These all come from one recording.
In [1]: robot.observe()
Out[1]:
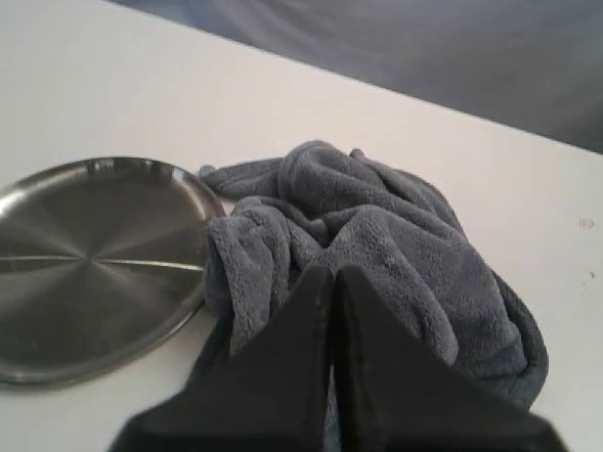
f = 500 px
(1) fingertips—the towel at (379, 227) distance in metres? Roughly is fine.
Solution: 0.29
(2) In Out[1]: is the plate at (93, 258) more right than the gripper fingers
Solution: no
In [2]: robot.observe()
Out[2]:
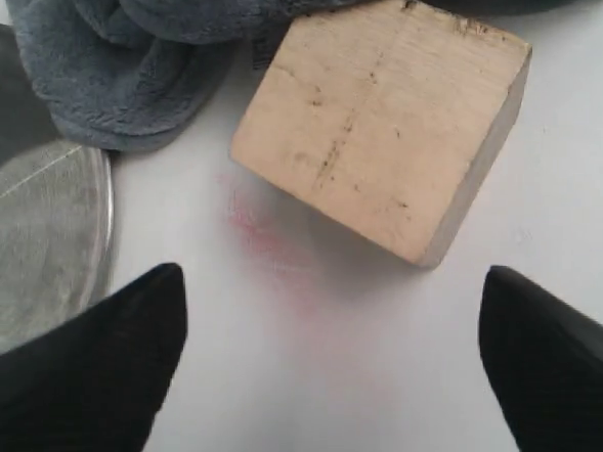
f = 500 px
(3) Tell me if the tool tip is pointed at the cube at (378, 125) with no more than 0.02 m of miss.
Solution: no
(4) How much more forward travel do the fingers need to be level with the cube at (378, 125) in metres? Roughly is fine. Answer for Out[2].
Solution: 0.06
